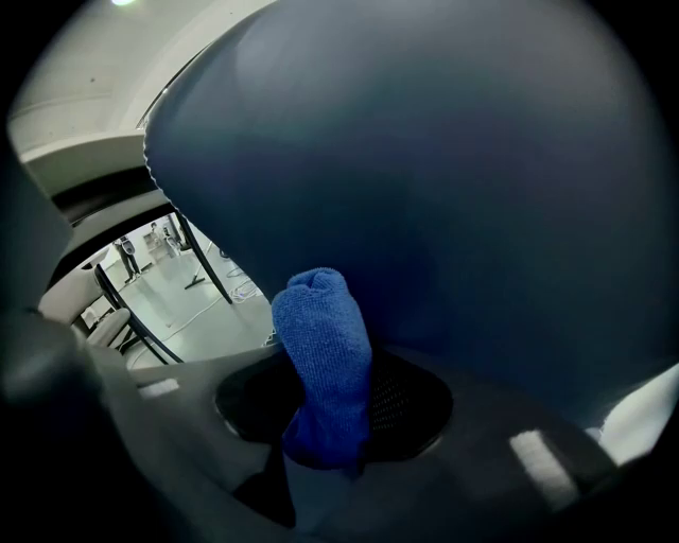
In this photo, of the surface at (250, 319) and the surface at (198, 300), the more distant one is the surface at (198, 300).
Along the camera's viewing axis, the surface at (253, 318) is 848 mm out.
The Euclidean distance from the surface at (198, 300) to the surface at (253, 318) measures 754 mm.
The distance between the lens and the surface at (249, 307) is 933 mm.
